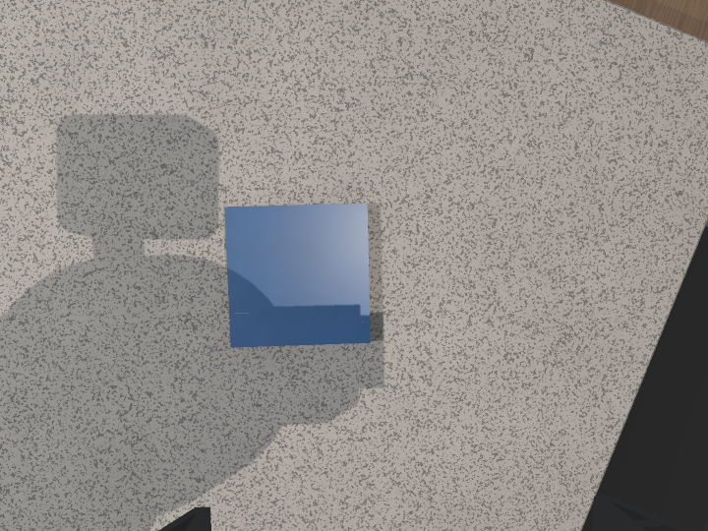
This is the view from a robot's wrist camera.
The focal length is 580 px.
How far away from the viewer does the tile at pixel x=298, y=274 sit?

Relative to the camera, the tile at pixel x=298, y=274 sits at a depth of 30.8 cm.

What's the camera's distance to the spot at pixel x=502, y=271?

The spot at pixel x=502, y=271 lies at roughly 32.2 cm from the camera.

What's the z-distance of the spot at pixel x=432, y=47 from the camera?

The spot at pixel x=432, y=47 is at a depth of 31.0 cm.

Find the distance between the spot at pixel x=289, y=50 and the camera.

The picture puts the spot at pixel x=289, y=50 at a depth of 30.7 cm.

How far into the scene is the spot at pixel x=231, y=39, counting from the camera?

In camera coordinates, the spot at pixel x=231, y=39 has a depth of 30.5 cm.

